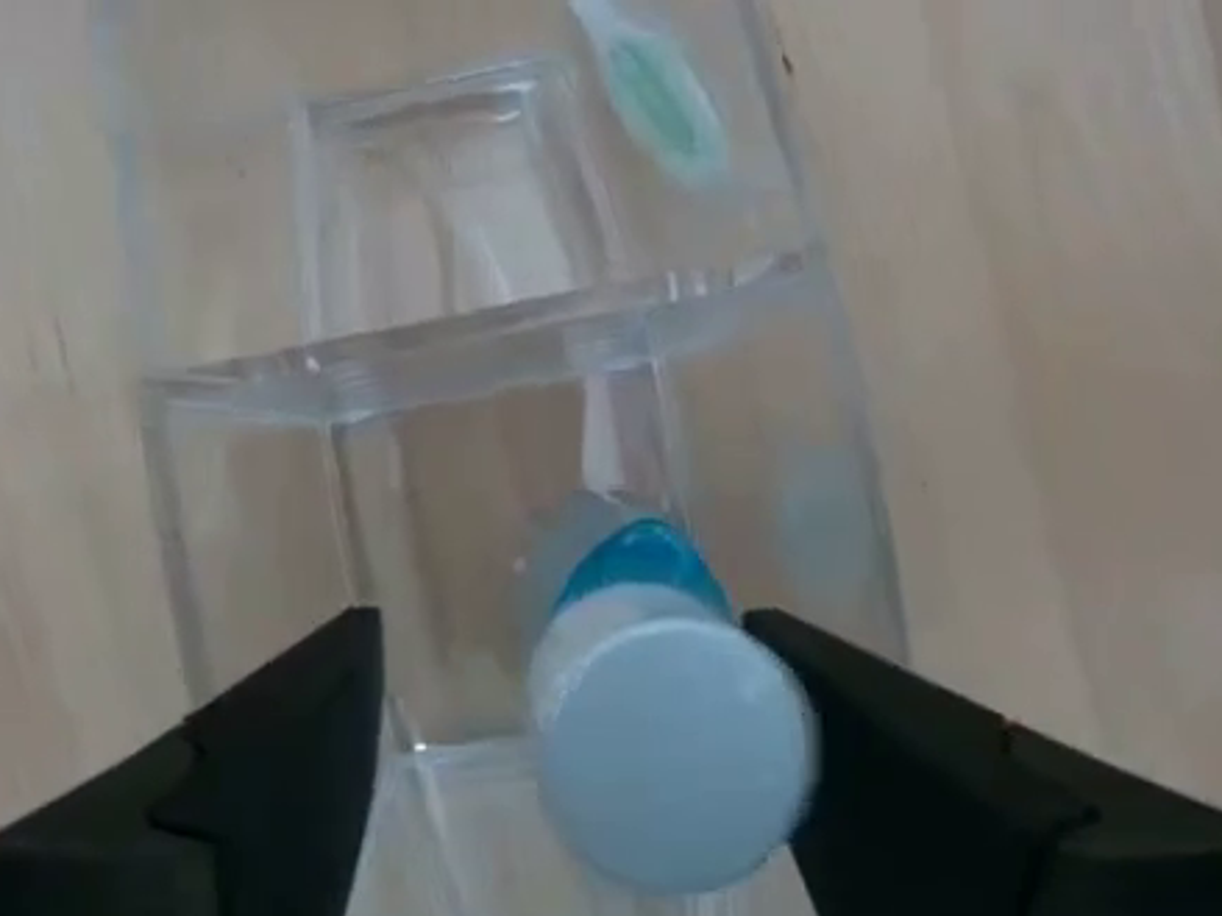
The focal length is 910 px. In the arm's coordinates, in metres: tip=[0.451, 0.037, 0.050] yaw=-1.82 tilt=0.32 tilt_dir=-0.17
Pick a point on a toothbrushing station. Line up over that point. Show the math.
Toothbrushing station: at (521, 419)
Spot straight below the gripper: (576, 648)
Offset right in the image ≈ -0.007 m
Offset up in the image ≈ 0.030 m
Image right, in the arm's axes = (cos(yaw), sin(yaw)) = (cos(-1.82), sin(-1.82)) = (-0.247, -0.969)
Image up, in the arm's axes = (-sin(yaw), cos(yaw)) = (0.969, -0.247)
Move = offset right · image right + offset up · image up = -0.007 · (-0.247, -0.969) + 0.030 · (0.969, -0.247) = (0.031, -0.001) m
Goal = tip + move = (0.451, 0.037) + (0.031, -0.001) = (0.482, 0.036) m
Length of the move = √(0.031² + (-0.001)²) = 0.031 m
Already lined up (within 0.02 m)? 0.031 ≥ 0.02, so no
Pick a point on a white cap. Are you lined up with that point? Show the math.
White cap: at (661, 730)
Spot straight below the gripper: (576, 648)
Offset right in the image ≈ 0.004 m
Offset up in the image ≈ 0.000 m
Image right, in the arm's axes = (cos(yaw), sin(yaw)) = (cos(-1.82), sin(-1.82)) = (-0.247, -0.969)
Image up, in the arm's axes = (-sin(yaw), cos(yaw)) = (0.969, -0.247)
Move = offset right · image right + offset up · image up = 0.004 · (-0.247, -0.969) + 0.000 · (0.969, -0.247) = (-0.001, -0.004) m
Goal = tip + move = (0.451, 0.037) + (-0.001, -0.004) = (0.450, 0.033) m
Length of the move = √((-0.001)² + (-0.004)²) = 0.004 m
Lined up (within 0.02 m)? 0.004 < 0.02, so yes
